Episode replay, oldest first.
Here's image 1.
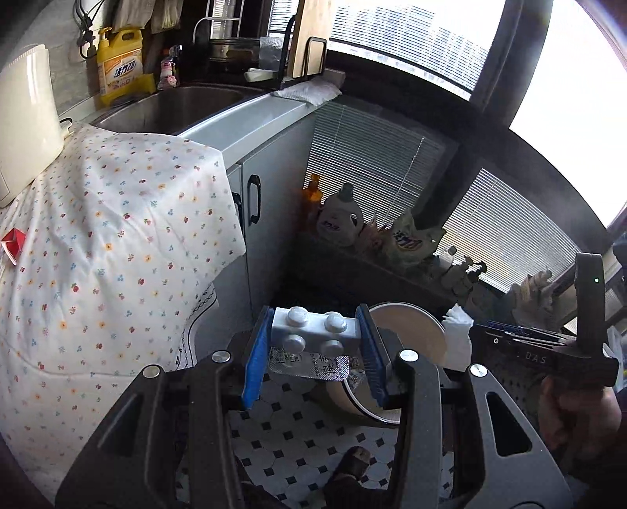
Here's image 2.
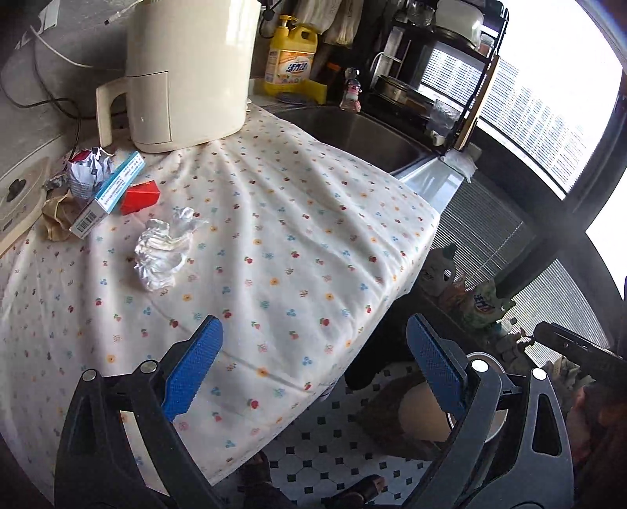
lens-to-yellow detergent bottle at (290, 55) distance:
18.8 inches.
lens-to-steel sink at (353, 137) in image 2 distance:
25.0 inches.
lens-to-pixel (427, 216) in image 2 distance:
13.0 inches.
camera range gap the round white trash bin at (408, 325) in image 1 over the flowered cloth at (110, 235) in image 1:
12.0 inches.
